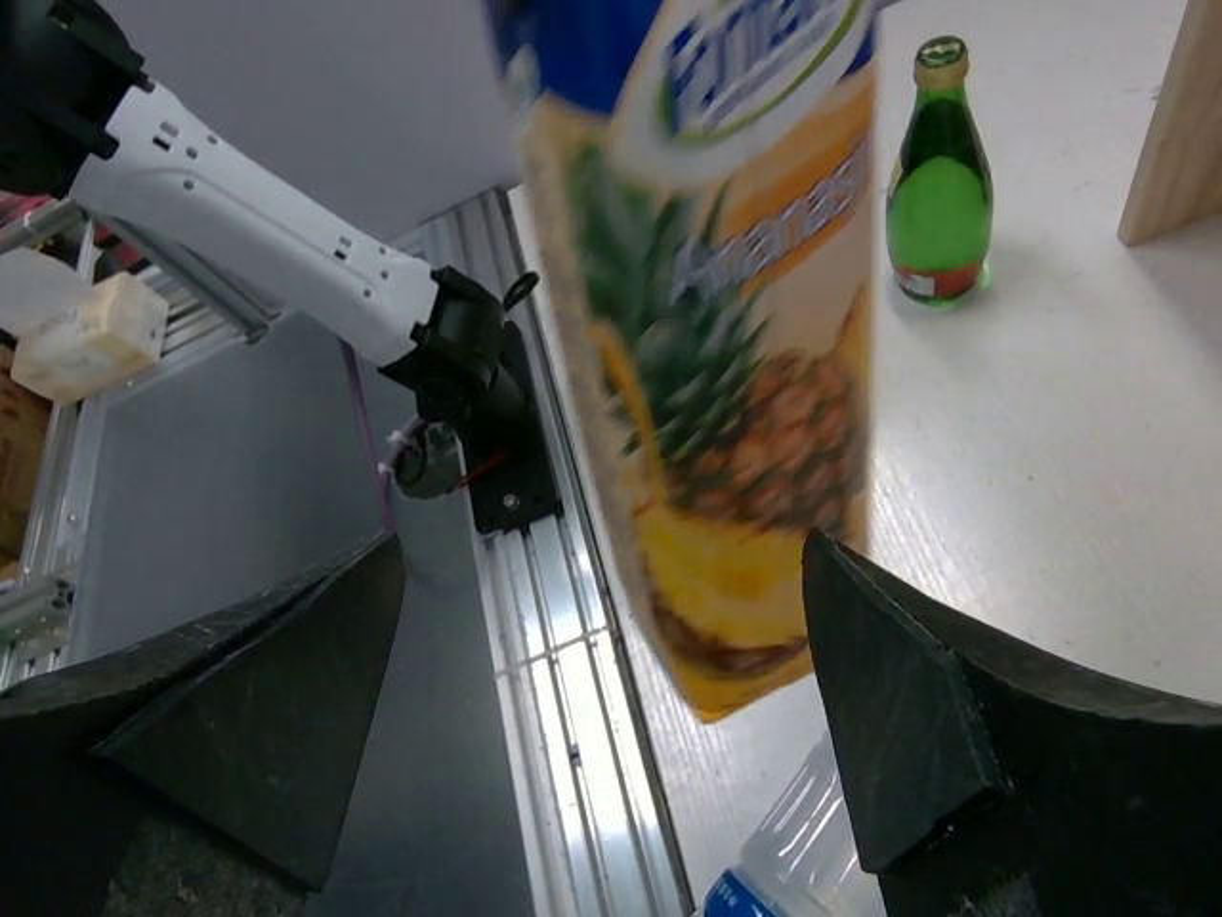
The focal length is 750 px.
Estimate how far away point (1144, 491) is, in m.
0.445
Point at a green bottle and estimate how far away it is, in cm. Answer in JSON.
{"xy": [940, 199], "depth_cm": 47.0}
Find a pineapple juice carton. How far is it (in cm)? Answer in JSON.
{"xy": [697, 163], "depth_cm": 14.2}
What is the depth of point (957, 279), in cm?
52.4
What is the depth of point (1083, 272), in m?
0.523
